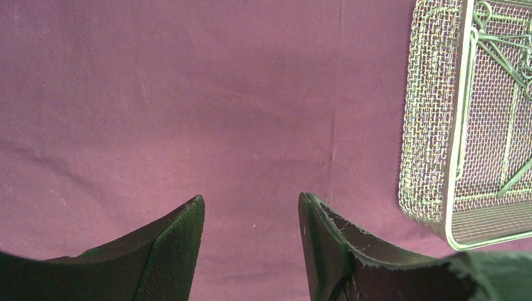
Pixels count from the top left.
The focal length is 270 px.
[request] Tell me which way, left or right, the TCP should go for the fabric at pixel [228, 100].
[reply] left
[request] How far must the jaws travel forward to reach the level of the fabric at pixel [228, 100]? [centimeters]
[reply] 10.2
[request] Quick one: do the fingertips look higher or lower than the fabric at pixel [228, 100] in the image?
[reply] lower
